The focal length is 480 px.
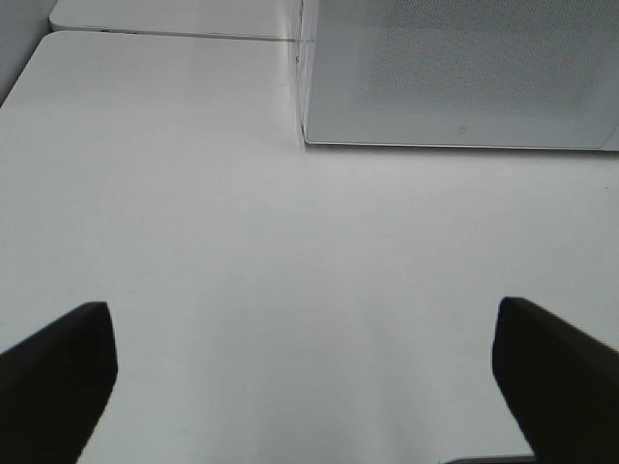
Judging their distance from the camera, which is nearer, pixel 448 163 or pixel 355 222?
pixel 355 222

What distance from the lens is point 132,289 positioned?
0.416 meters

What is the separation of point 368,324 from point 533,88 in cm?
29.4

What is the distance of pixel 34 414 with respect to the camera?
0.087 m

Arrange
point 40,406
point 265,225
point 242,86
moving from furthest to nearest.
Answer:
point 242,86, point 265,225, point 40,406

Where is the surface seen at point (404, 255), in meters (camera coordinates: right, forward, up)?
(0.093, 0.456, -0.043)

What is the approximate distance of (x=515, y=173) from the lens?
21.34 inches

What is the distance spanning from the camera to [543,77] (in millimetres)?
478

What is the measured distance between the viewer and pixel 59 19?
0.701 m

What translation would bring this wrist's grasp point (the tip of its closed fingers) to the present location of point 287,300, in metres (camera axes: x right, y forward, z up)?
(-0.017, 0.298, -0.047)

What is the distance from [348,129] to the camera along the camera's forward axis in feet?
1.703

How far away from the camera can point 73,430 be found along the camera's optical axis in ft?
0.331

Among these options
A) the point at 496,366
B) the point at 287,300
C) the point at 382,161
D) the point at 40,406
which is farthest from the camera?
the point at 382,161

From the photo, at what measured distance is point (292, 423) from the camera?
0.352 metres

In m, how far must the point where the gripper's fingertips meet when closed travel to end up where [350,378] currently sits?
0.277

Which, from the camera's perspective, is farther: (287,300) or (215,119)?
(215,119)

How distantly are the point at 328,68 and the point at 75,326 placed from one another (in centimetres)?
39.7

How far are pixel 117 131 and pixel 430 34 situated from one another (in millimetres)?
356

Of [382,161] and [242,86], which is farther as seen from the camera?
[242,86]

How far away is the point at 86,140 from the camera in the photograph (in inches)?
21.16

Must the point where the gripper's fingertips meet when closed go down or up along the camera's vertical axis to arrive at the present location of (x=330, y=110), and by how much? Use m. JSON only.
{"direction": "up", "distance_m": 0.136}

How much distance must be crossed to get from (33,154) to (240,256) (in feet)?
0.866

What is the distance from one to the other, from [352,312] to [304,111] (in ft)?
0.745

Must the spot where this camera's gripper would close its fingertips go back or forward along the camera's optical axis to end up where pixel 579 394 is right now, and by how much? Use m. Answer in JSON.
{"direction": "back", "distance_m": 0.032}

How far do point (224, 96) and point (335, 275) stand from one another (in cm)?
29.6

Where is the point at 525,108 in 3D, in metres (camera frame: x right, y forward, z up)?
(0.230, 0.507, 0.108)

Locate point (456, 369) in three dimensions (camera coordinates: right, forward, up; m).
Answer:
(0.120, 0.388, -0.128)
